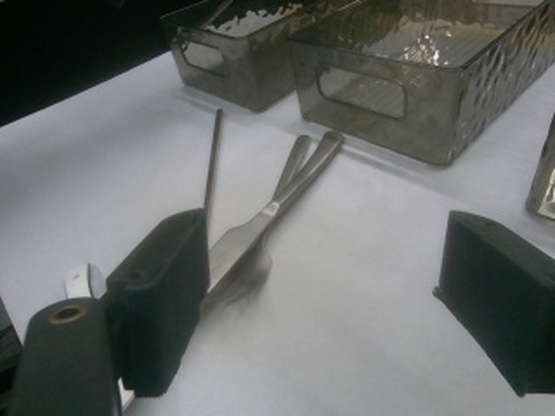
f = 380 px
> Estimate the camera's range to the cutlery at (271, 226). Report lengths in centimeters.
Approximately 26.1 cm.
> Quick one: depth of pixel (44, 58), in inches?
Approximately 30.1 in.
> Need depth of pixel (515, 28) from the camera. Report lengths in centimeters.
Approximately 25.2 cm.
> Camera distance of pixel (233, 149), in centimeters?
Approximately 34.4 cm.
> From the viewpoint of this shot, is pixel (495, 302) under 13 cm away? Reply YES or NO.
YES.
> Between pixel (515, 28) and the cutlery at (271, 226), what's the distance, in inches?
Approximately 8.5 in.
